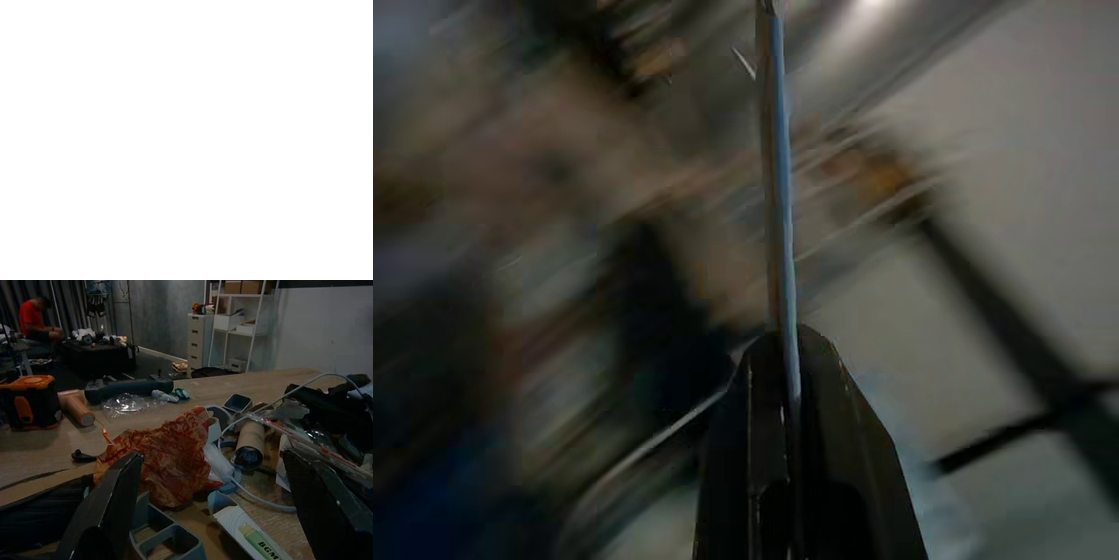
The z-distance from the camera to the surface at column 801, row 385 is 8 cm.
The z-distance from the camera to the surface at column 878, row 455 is 7 cm.
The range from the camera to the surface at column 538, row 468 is 20 cm.
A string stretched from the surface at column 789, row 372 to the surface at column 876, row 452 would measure 2 cm.
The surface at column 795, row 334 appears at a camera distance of 8 cm.
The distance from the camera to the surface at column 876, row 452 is 7 cm.
